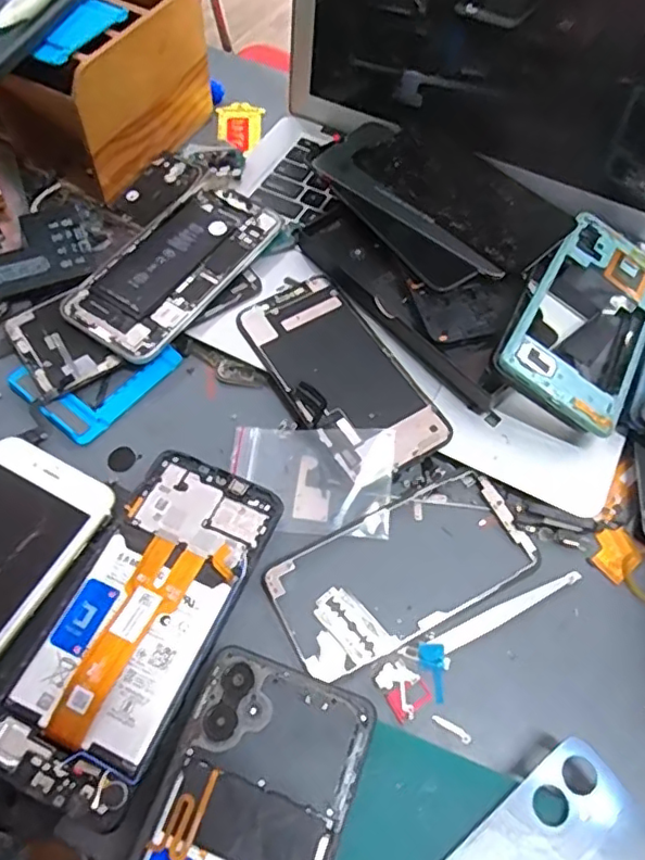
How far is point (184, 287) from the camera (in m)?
0.404
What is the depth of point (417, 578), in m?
0.325
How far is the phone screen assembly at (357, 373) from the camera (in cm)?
37.5
